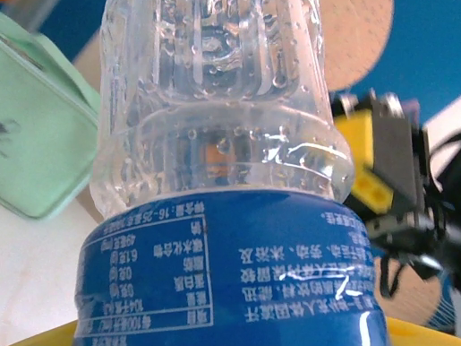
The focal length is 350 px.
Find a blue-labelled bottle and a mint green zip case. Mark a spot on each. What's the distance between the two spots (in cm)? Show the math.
Blue-labelled bottle: at (225, 300), depth ≈ 5.4 cm
Mint green zip case: at (28, 108), depth ≈ 47.7 cm
Offset across the image ≈ 31.7 cm
Depth offset = 47.7 − 5.4 = 42.3 cm
Total distance = √(offset across the image² + depth offset²) = √(31.7² + 42.3²) = 52.9 cm
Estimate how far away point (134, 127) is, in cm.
7.7
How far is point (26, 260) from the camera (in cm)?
53.5
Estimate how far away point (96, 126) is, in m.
0.495
